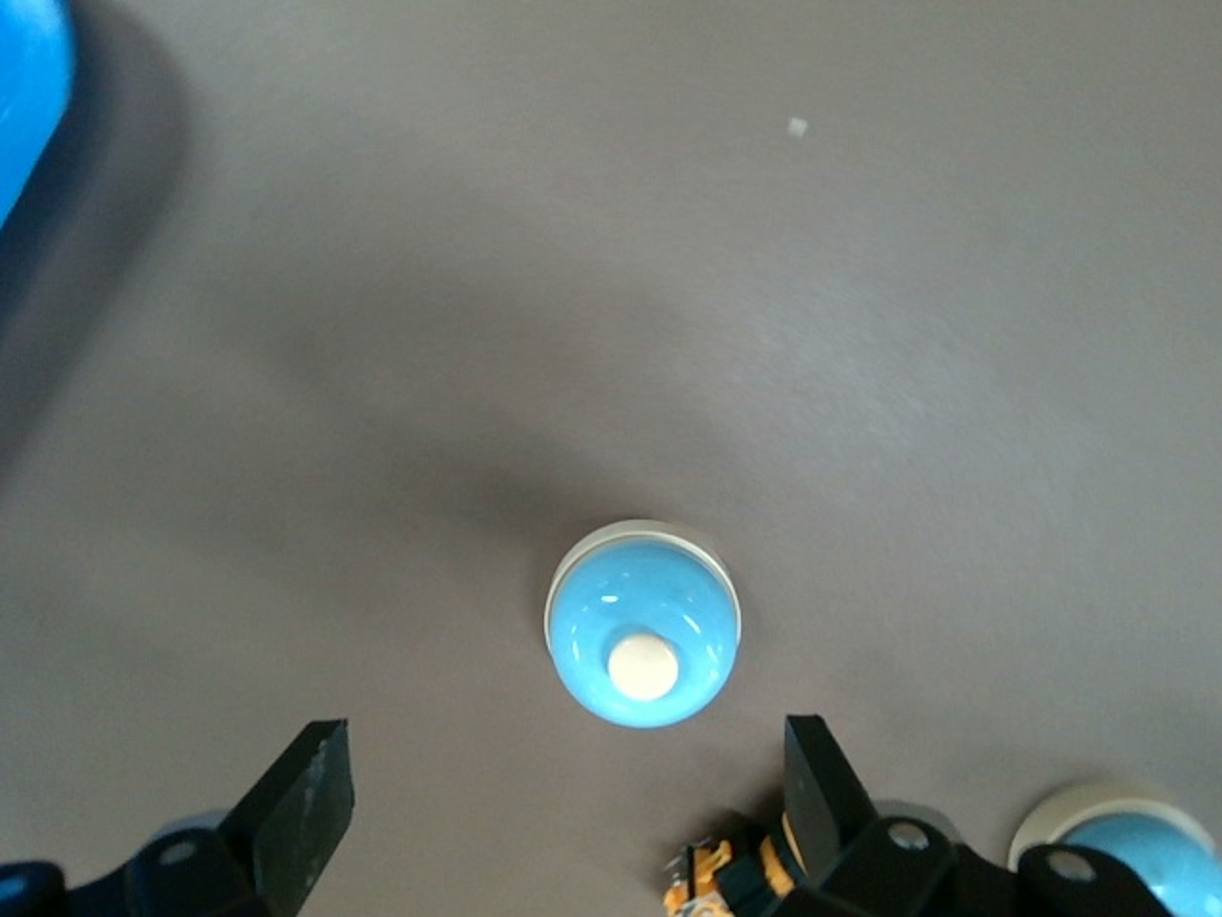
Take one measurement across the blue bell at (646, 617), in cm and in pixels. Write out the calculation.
Real size ≈ 6.0 cm
Opposite edges: (588, 710), (693, 544)
Size in pixels = √((693 − 588)² + (710 − 544)²) = 196 px
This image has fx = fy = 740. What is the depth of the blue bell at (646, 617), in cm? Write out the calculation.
Depth = focal length × real size / size in pixels = 740 × 6.0 / 196 = 22.7 cm
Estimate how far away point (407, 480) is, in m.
0.245
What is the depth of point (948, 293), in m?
0.230
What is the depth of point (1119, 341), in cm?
23.1
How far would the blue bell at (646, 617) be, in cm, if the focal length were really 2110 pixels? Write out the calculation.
Depth = focal length × real size / size in pixels = 2110 × 6.0 / 196 = 64.6 cm
